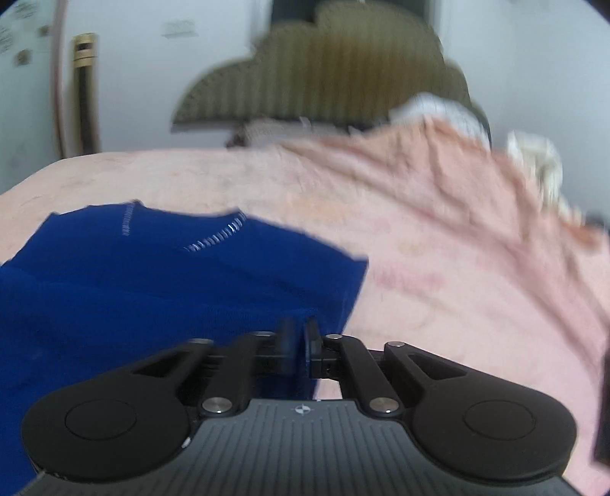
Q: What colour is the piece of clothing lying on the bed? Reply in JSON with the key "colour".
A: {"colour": "blue"}
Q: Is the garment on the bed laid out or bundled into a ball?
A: It is laid out fairly flat, with a few folds and wrinkles.
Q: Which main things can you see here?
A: Bed, headboard, garment, rumpled blanket, black gripper, wall
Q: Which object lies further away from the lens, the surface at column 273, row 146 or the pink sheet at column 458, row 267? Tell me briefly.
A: The surface at column 273, row 146 is more distant.
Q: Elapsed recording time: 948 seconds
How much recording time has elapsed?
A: The elapsed recording time is 948 seconds.
